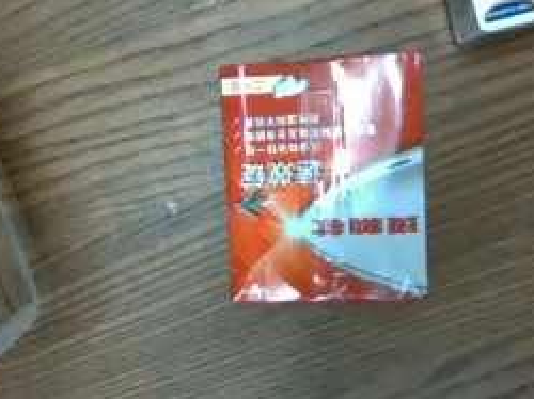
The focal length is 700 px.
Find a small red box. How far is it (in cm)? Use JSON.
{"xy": [323, 118], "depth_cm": 24.3}
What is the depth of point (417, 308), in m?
0.273
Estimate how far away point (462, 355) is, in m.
0.272
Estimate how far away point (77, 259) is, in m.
0.292
